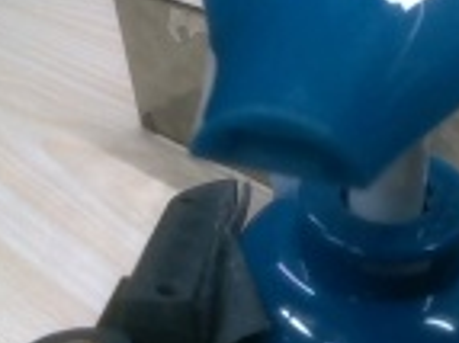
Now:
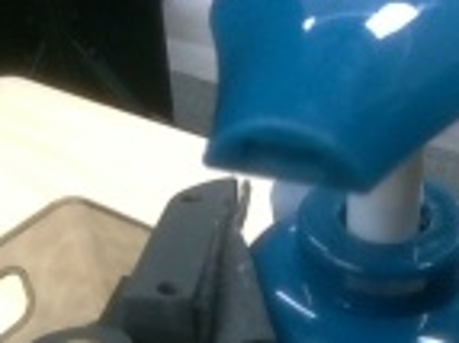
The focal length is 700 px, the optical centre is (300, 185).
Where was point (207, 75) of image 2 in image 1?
out of view
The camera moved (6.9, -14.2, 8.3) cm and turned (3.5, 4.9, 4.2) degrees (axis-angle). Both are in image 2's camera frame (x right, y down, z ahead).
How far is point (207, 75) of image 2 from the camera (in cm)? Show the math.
Same point in image 1: out of view, so can't triangulate
Depth ≈ 211.7 cm
